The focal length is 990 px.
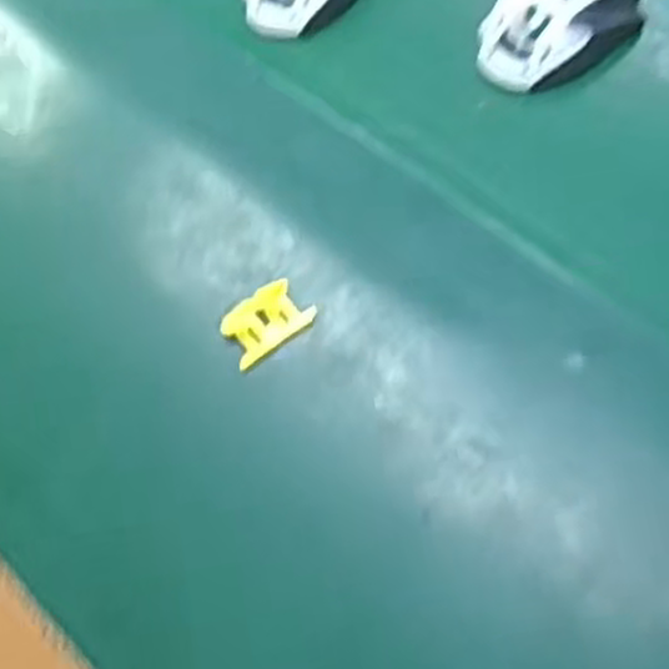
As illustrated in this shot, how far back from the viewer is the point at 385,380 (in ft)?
1.581

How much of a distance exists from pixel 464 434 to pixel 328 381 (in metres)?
0.072

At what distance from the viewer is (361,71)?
58.8 centimetres

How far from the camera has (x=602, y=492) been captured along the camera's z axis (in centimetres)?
46.2

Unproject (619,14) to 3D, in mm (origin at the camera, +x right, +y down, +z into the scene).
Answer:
(164, -184, 569)

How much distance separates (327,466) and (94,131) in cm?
26.0

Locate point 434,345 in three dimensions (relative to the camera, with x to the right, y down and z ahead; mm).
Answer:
(49, 5, 482)

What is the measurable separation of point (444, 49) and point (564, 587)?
319 mm

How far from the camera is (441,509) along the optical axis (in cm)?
46.6

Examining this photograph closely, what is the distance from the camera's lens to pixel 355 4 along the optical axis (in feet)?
2.032

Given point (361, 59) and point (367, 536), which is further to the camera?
point (361, 59)

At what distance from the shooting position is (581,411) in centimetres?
46.7

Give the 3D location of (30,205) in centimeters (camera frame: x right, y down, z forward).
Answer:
(-17.4, -7.4, 57.1)

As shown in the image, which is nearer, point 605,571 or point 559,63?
point 605,571

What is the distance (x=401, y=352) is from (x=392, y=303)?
28mm

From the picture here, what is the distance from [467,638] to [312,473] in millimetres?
105

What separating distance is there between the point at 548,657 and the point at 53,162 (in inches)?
15.21

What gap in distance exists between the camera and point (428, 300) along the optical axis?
0.493 m

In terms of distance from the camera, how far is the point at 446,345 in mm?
479

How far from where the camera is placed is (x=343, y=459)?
0.477 meters

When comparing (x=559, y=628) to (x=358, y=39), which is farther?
(x=358, y=39)
